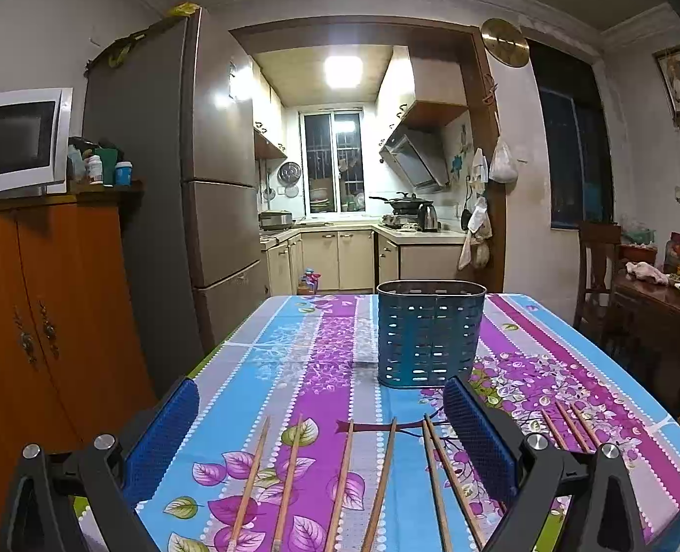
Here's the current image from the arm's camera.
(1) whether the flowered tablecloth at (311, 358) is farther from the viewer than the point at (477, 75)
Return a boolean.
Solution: false
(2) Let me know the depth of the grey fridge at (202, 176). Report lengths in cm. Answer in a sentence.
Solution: The range from the camera to the grey fridge at (202, 176) is 87.8cm.
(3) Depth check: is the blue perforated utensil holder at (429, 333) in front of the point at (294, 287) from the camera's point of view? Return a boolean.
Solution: true
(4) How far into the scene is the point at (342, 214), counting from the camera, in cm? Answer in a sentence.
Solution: The point at (342, 214) sits 364.8cm from the camera.
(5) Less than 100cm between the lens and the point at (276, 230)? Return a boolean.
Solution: false
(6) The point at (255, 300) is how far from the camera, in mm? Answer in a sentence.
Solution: The camera is separated from the point at (255, 300) by 1317mm.
